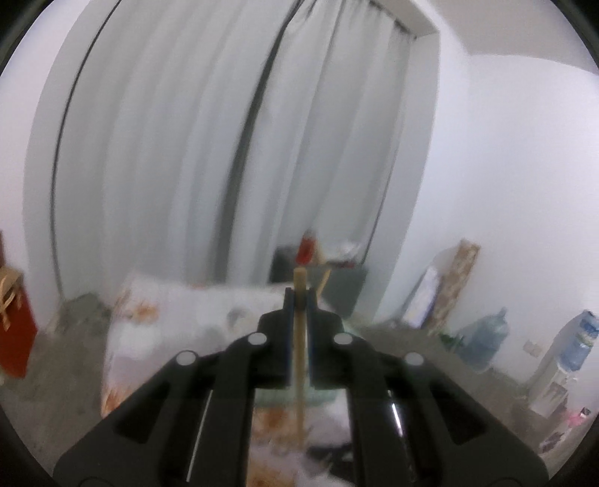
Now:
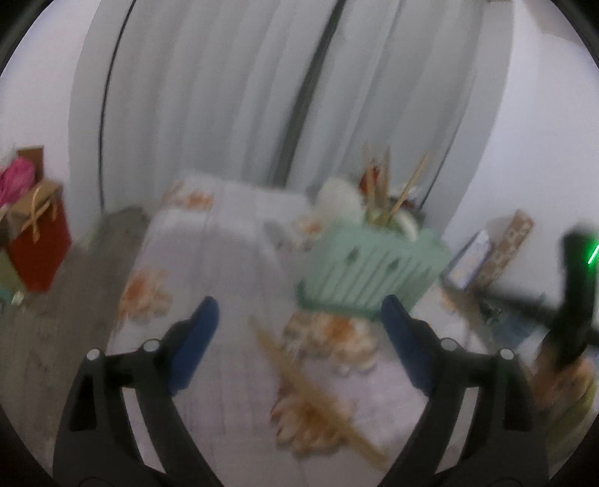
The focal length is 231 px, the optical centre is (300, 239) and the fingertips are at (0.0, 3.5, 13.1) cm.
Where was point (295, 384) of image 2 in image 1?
[245, 465]
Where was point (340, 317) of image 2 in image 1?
[274, 409]
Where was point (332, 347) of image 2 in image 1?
[271, 434]
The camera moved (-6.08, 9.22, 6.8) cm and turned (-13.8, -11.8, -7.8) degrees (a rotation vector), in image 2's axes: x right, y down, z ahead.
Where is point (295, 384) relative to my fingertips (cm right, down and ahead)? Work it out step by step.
Same point in image 1: (245, 465)
Lens distortion: too large to triangulate
Depth by eye ≈ 20.7 cm
Right of the camera ≈ -0.6 cm
Down from the camera ≈ 15.2 cm
Offset = (right, down, depth) - fingertips = (-0.6, 15.2, 20.7) - (0.0, 3.5, 13.1) = (-0.6, 11.7, 7.6) cm
Would the fingertips close on that exact spot? no
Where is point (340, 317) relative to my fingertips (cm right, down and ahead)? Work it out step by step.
Same point in image 1: (274, 409)
Lens distortion: too large to triangulate
Depth by eye ≈ 31.2 cm
Right of the camera ≈ 5.6 cm
Down from the camera ≈ 11.2 cm
Offset = (right, down, depth) - fingertips = (5.6, 11.2, 31.2) - (0.0, 3.5, 13.1) = (5.6, 7.7, 18.1) cm
Would the fingertips close on that exact spot? no
